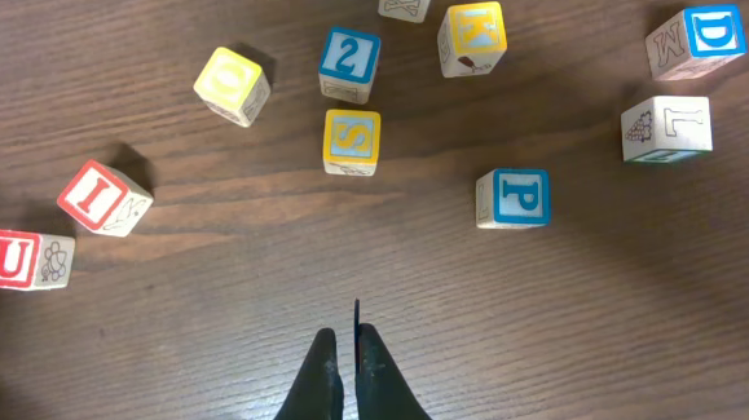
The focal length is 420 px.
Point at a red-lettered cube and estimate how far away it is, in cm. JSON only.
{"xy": [104, 199], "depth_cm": 22.3}
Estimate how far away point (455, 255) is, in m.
0.25
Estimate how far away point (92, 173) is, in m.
0.23
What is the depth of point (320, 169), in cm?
25.7
